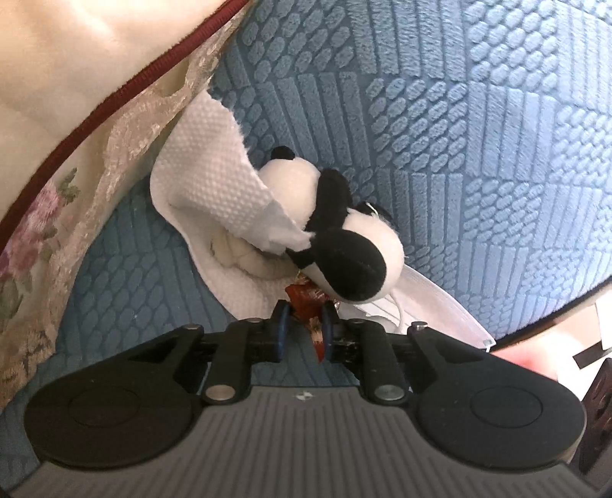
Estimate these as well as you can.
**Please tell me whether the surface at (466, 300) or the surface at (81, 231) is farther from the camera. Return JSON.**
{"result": "surface at (466, 300)"}

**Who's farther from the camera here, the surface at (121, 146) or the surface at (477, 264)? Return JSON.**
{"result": "surface at (477, 264)"}

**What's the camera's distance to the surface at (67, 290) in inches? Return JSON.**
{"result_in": 4}

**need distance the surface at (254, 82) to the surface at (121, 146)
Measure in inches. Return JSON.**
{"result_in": 3}

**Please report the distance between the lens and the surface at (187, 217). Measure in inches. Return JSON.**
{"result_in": 6}

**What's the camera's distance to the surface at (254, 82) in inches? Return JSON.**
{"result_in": 5}

